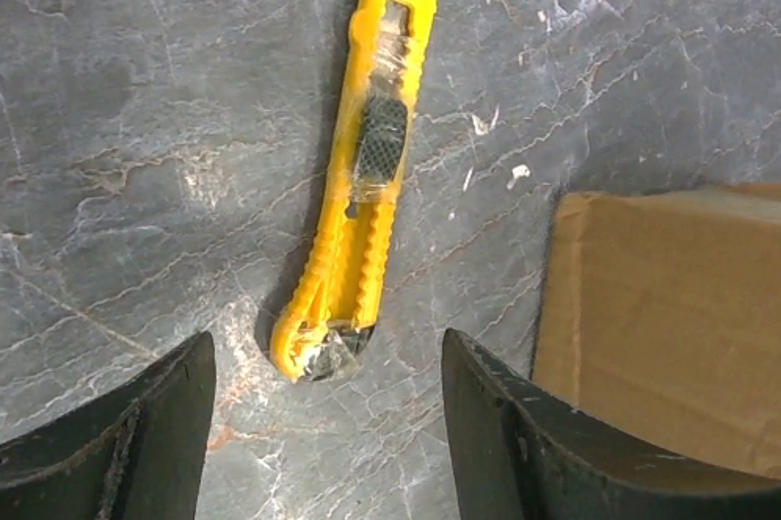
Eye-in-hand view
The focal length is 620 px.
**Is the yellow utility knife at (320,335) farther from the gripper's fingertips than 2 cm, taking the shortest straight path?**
yes

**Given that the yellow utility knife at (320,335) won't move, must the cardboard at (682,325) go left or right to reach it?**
left

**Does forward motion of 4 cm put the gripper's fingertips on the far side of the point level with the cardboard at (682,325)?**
yes

